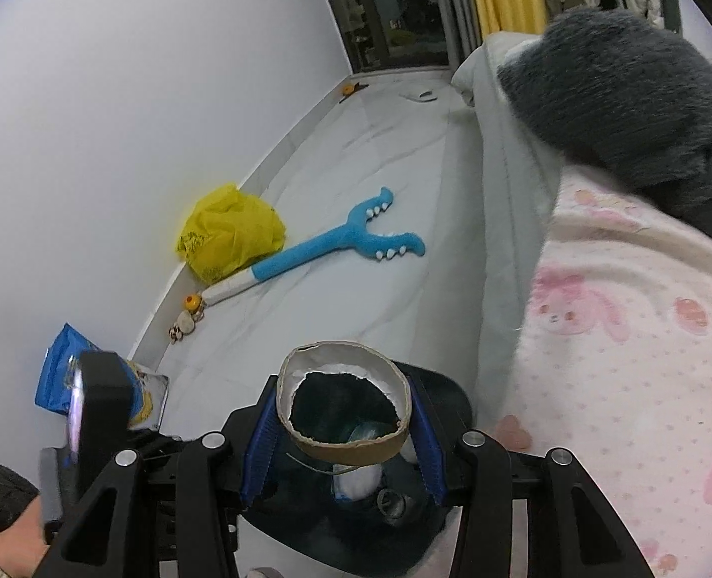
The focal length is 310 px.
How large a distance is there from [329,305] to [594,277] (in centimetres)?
63.4

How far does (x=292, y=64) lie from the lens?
4.013 feet

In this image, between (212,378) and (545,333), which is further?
(212,378)

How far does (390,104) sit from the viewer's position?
4.726 ft

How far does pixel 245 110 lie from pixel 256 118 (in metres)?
0.07

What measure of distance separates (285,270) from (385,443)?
2.612 feet

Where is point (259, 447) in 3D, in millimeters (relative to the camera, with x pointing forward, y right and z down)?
(76, -27, 45)

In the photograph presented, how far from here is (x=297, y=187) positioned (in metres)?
1.12

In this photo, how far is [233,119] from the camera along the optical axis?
0.97 metres

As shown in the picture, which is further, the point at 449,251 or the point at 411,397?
the point at 449,251

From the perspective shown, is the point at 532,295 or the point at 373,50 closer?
the point at 532,295

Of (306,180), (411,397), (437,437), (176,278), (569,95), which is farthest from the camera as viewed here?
(306,180)

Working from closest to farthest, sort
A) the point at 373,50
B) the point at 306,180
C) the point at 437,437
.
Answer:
1. the point at 437,437
2. the point at 306,180
3. the point at 373,50

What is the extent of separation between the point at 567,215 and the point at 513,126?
0.22m

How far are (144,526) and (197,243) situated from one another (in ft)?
2.82

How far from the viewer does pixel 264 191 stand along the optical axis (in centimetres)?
116.7

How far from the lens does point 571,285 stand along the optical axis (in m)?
0.15

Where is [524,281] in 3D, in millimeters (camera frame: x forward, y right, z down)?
(216, 131, -7)

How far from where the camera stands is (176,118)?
0.74 m

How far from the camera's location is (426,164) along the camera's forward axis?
1005mm

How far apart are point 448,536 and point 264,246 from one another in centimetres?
82.7

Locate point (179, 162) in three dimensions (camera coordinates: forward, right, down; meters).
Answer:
(0.790, -0.545, -0.401)

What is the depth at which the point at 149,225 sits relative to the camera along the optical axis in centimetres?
73.2
